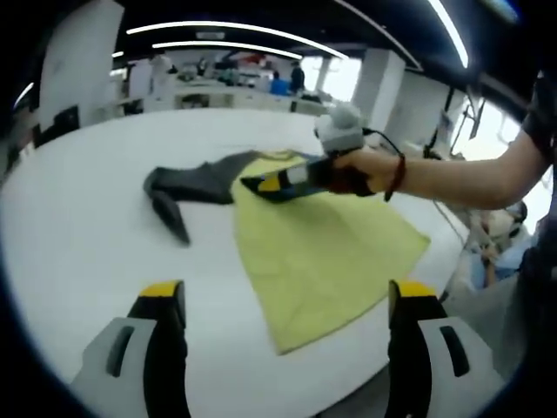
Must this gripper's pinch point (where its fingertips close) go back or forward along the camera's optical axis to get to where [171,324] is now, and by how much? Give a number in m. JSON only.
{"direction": "back", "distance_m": 0.065}

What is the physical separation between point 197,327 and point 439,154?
1.152m

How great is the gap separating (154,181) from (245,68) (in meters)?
5.761

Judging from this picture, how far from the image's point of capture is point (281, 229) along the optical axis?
0.278m

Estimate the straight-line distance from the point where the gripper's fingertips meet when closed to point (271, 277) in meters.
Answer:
0.095

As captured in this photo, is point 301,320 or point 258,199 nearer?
point 301,320

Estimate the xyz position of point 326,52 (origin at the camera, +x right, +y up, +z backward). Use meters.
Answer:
(1.243, 4.648, -4.062)

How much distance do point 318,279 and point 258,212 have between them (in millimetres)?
142

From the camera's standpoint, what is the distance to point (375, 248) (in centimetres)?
28.6

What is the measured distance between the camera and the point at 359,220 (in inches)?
13.29

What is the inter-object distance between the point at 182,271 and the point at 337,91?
5.560 m

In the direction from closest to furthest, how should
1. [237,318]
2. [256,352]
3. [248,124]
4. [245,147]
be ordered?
1. [256,352]
2. [237,318]
3. [245,147]
4. [248,124]

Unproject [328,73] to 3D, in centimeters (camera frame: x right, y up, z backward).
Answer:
(128.5, 398.6, -440.6)

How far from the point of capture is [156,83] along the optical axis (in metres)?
1.361

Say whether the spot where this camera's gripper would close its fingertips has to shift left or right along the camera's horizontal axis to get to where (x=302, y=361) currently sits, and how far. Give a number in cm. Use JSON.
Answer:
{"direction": "right", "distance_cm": 1.9}

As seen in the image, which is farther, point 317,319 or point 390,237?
point 390,237

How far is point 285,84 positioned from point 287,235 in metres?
2.682

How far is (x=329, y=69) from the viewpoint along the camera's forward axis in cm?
433.0

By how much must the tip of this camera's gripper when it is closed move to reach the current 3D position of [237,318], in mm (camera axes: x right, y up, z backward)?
(-47, -64, -39)

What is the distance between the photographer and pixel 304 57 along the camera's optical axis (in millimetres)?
4477

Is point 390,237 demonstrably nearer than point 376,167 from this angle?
No

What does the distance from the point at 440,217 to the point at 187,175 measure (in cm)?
72.3

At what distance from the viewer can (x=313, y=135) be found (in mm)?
771

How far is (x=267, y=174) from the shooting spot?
30.7cm

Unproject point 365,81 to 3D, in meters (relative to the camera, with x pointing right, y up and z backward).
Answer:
(1.918, 2.995, -3.385)

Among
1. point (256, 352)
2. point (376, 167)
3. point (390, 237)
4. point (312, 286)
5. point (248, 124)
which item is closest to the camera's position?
point (256, 352)

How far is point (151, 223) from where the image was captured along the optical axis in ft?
0.745
